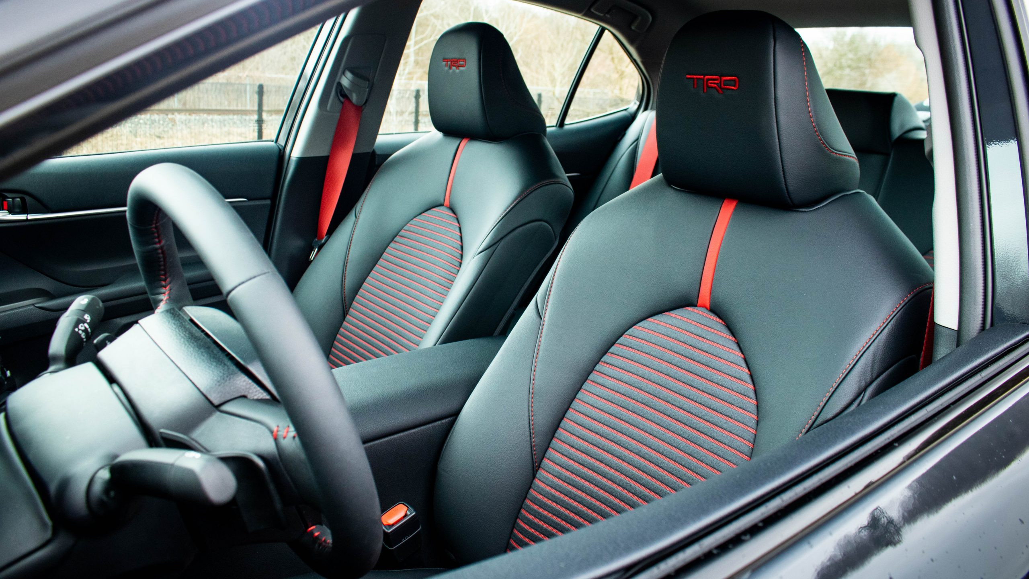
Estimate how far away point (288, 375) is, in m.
0.61
